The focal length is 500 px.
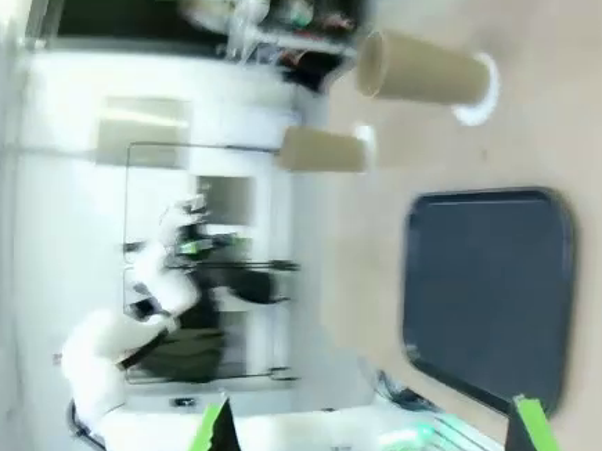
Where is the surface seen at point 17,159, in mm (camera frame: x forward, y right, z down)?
(3733, -2388, -594)

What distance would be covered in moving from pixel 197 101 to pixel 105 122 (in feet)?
2.639

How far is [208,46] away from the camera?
430.4cm

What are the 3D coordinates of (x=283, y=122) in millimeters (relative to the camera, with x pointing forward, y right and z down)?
(4427, -171, -923)

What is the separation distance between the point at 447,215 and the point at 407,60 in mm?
237

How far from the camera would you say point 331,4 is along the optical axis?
10.253 feet

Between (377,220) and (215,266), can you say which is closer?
(377,220)

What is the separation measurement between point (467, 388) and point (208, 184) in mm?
3887

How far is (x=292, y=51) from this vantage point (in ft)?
11.138

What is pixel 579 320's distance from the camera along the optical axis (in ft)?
1.432

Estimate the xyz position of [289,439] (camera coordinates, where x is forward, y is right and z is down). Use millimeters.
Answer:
(883, -27, 400)

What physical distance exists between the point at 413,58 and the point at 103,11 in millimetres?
4340

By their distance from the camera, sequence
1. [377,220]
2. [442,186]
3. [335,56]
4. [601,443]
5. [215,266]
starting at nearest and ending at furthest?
[601,443] → [442,186] → [377,220] → [335,56] → [215,266]

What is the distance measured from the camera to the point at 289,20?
3.061 metres

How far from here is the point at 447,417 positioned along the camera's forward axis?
2.899ft

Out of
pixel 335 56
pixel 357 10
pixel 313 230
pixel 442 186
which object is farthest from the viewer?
pixel 313 230

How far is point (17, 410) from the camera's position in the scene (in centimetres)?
372.4

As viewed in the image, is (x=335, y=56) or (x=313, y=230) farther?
(x=313, y=230)

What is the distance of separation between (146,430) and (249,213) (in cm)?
362.5

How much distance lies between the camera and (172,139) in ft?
13.652

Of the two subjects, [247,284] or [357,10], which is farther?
[247,284]

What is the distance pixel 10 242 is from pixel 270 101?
100.36 inches

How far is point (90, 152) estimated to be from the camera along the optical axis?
12.969 feet
